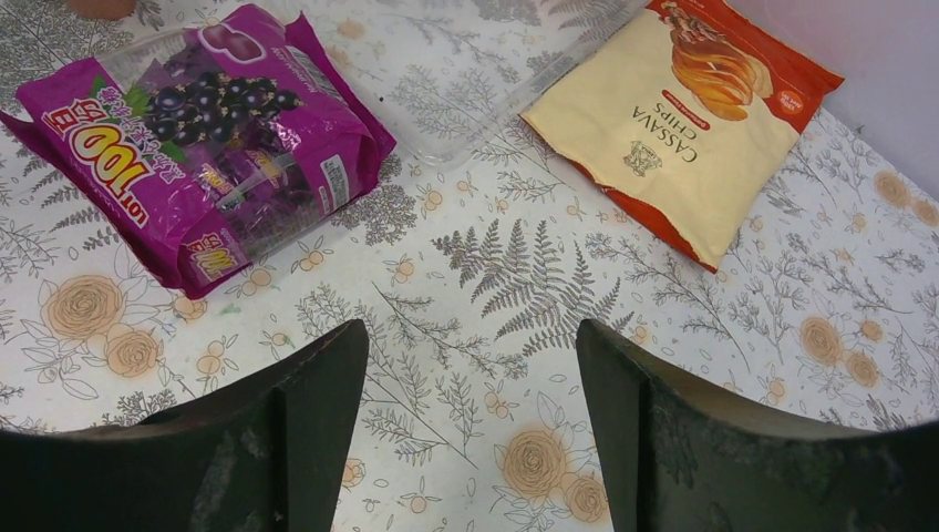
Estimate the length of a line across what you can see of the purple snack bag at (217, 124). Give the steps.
True span ≈ 16.3 cm
Opposite edges: (94, 203), (326, 55)
Span in the image = sqrt((326 - 94)^2 + (203 - 55)^2) = 275 px
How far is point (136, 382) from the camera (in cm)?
27.6
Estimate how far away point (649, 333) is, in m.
0.36
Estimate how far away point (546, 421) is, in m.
0.32
